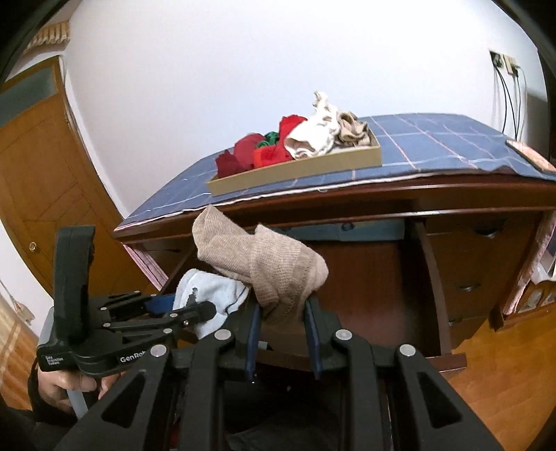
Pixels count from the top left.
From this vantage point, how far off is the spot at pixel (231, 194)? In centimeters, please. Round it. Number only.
37

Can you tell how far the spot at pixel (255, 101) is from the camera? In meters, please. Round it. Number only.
0.71

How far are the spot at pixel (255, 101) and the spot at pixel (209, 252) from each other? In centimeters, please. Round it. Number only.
81

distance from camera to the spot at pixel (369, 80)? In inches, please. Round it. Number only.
22

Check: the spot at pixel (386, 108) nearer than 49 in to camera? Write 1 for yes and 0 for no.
1

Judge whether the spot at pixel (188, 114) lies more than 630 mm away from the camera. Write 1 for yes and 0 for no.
1

